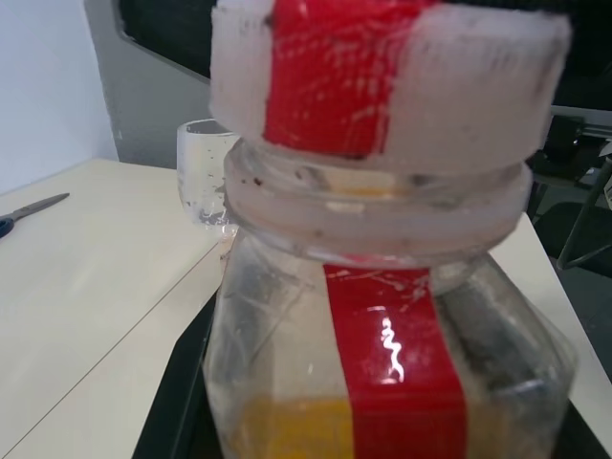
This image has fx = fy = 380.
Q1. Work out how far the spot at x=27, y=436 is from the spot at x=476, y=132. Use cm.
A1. 30.2 cm

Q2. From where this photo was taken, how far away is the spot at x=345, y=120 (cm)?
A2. 7.1 cm

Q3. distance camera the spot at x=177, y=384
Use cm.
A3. 6.2 cm

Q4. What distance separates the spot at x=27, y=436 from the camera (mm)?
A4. 234 mm

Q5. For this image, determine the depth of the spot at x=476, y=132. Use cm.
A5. 7.5 cm

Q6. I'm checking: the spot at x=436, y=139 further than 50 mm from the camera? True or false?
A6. True

